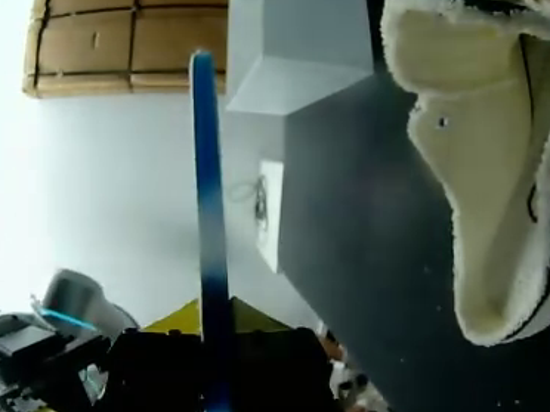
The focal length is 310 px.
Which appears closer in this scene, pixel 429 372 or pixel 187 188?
pixel 429 372

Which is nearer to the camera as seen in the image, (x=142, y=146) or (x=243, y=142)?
(x=142, y=146)

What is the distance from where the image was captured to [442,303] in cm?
23.8

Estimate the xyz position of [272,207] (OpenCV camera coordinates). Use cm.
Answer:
(-0.9, 0.6, 133.5)

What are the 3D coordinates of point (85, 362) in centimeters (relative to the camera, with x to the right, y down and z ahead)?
(-16.9, 15.1, 22.6)

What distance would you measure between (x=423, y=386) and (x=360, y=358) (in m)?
0.129

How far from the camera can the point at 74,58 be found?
45.13 inches

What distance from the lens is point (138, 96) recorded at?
133.9 centimetres

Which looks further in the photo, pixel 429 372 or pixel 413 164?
pixel 413 164

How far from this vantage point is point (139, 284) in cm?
149.4

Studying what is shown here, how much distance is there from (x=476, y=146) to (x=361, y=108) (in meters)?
0.260

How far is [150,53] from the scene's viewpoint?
4.039ft

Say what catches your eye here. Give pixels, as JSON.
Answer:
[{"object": "shoe", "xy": [513, 163]}]

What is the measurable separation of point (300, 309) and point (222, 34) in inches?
60.52

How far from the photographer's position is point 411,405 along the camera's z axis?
9.68 inches

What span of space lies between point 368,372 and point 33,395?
361mm

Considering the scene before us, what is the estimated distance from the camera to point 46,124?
1.232 m

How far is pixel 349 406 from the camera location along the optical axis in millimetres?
1496
